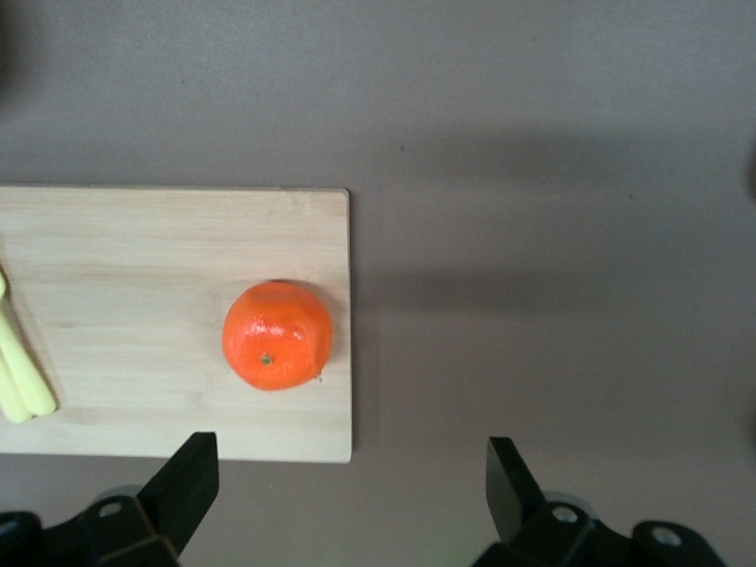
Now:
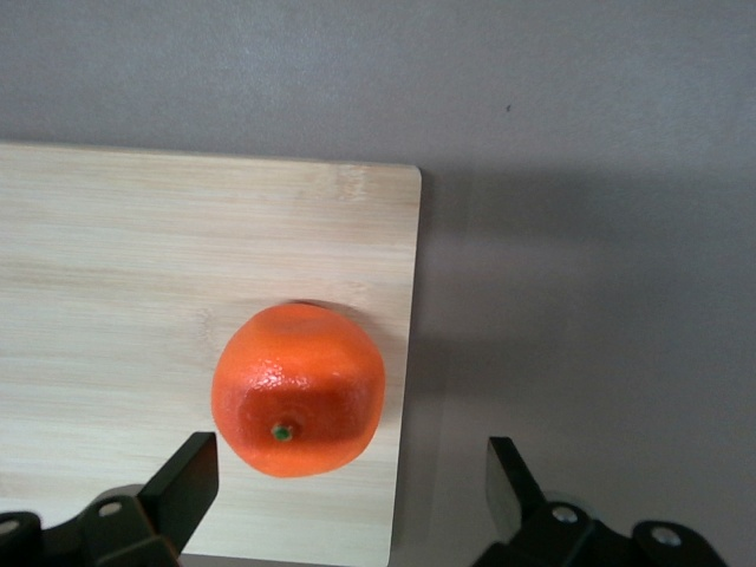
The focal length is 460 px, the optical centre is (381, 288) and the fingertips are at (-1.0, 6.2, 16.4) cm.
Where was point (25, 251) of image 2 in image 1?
[92, 256]
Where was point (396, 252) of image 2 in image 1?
[335, 245]
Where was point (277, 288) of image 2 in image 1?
[259, 272]
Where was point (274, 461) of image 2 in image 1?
[262, 378]
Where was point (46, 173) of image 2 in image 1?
[104, 205]
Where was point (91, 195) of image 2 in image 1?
[134, 218]
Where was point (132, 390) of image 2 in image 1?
[168, 345]
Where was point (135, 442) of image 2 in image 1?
[171, 381]
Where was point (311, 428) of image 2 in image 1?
[284, 356]
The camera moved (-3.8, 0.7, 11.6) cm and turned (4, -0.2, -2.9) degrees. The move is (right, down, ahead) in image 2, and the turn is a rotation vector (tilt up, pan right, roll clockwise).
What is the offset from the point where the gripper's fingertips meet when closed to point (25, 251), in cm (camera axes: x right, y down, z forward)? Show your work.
Same point in image 1: (92, 256)
Lens distortion: small
With the camera's turn undone = (92, 256) rotated by (-4, 0.2, 2.9) degrees = (96, 274)
Disparity in x = 96 − 25 = 71 px
Pixels from centre = 96 − 381 = -285 px
Depth = (focal length × move right − pixels from centre × move ahead) ÷ disparity = (460 × (-3.8) − (-285) × 11.6) ÷ 71 = (-1748 − (-3306)) ÷ 71 = 1558 ÷ 71 = 21.9 cm
Right of the camera ≈ -17.2 cm
Down from the camera ≈ -1.8 cm
From the fingertips = (right, down, depth) − fingertips = (-17.2, -1.8, 21.9) − (-1.0, 6.2, 16.4) = (-16.2, -8.0, 5.5) cm
Between the fingers? no
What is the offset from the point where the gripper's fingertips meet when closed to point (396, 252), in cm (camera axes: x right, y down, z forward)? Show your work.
Same point in image 1: (335, 245)
Lens distortion: small
With the camera's turn undone = (335, 245) rotated by (-4, 0.2, 2.9) degrees = (338, 275)
Disparity in x = 338 − 396 = -58 px
Pixels from centre = 338 − 381 = -43 px
Depth = (focal length × move right − pixels from centre × move ahead) ÷ disparity = (460 × (-3.8) − (-43) × 11.6) ÷ (-58) = (-1748 − (-498.8)) ÷ (-58) = -1249.2 ÷ (-58) = 21.5 cm
Right of the camera = (x − centre x) × depth ÷ focal length = (396 − 381) × 21.5 ÷ 460 = 0.7 cm
Down from the camera = (y − centre y) × depth ÷ focal length = (252 − 288) × 21.5 ÷ 460 = -1.7 cm
From the fingertips = (right, down, depth) − fingertips = (0.7, -1.7, 21.5) − (-1.0, 6.2, 16.4) = (1.7, -7.9, 5.1) cm
Between the fingers? no
